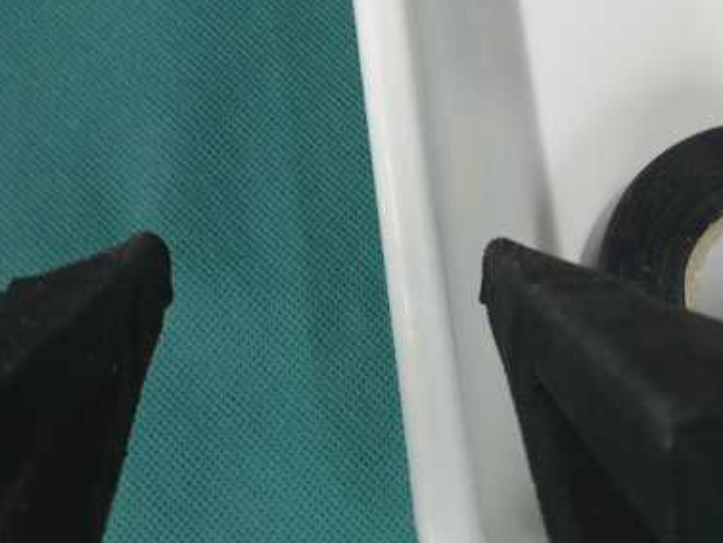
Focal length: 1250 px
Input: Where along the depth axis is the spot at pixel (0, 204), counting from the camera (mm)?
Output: about 255mm
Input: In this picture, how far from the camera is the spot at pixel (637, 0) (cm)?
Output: about 27.4cm
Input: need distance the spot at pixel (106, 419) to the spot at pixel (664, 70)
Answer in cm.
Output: about 17.8cm
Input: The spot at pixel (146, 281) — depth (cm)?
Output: about 14.2cm
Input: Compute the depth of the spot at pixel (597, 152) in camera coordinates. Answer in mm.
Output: about 265mm
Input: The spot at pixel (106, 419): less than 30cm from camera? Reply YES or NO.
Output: YES
